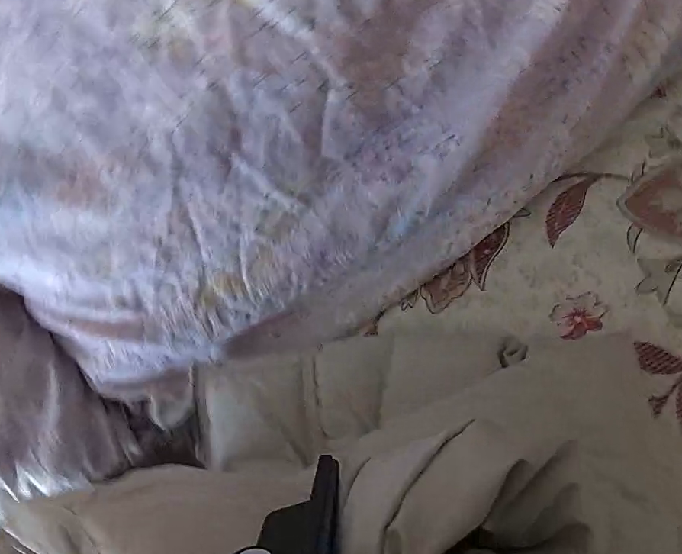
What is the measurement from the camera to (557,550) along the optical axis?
0.085 metres

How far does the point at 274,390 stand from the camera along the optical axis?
198 mm

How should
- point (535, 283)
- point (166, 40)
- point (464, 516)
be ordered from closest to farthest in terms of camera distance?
point (464, 516) < point (166, 40) < point (535, 283)

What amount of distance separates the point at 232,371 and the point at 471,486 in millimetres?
158

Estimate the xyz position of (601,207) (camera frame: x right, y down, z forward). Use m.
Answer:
(0.117, -0.036, 0.192)

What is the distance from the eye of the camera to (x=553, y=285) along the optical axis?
19.1 cm

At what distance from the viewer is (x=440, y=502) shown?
7.6 centimetres

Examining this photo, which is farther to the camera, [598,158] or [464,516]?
[598,158]

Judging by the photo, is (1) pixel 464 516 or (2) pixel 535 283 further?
(2) pixel 535 283

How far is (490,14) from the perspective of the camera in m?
0.174

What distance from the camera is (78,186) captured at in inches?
7.77

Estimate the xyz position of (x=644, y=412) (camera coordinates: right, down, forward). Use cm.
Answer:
(11.5, 4.8, 14.8)

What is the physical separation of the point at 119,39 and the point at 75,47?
0.072 feet

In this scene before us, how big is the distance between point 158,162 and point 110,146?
0.080ft

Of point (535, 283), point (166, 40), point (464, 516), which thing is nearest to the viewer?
point (464, 516)

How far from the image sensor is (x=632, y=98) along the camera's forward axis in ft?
0.622

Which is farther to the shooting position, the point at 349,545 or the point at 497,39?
the point at 497,39

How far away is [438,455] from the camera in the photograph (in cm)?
8.7

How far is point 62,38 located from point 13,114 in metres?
0.044

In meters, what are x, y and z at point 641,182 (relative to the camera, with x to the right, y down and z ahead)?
(0.136, -0.049, 0.185)

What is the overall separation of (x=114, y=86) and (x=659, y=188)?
0.241 metres

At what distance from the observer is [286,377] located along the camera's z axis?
0.197 m

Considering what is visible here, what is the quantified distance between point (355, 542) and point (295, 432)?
0.119 meters
